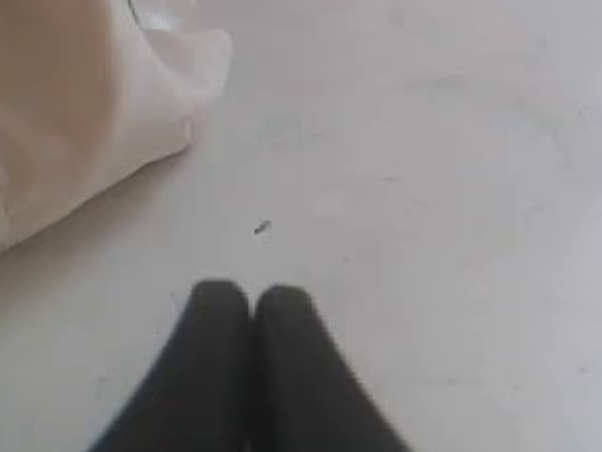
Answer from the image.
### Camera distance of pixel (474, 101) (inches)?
15.9 inches

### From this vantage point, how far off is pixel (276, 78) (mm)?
414 millimeters

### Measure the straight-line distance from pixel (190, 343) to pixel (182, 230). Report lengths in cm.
25.3 centimeters

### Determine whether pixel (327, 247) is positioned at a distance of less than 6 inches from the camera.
nope

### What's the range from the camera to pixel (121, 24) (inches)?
12.4 inches

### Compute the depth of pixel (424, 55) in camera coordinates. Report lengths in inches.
16.8 inches

